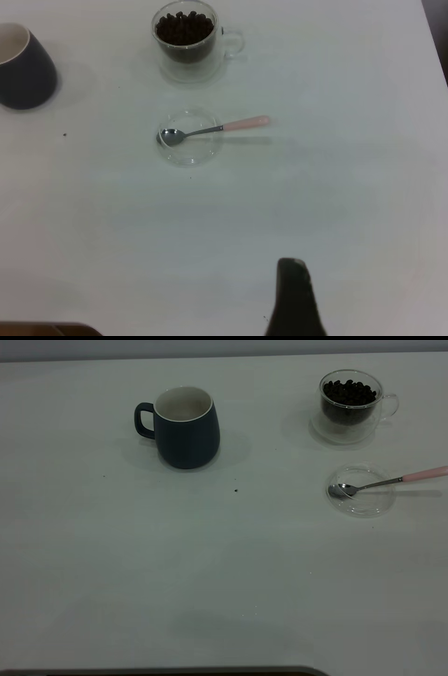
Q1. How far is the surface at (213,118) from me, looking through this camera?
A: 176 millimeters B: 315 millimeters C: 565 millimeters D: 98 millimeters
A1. C

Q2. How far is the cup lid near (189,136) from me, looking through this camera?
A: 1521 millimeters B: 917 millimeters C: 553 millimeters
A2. C

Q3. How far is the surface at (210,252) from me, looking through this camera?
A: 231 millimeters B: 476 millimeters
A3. B

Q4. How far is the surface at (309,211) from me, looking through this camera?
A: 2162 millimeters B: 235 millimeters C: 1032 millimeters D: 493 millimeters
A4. D

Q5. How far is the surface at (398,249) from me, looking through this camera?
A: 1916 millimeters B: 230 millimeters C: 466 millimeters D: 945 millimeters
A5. C

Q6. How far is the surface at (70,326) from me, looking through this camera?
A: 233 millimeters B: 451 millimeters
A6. B

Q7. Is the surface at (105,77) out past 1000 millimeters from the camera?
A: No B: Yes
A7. A

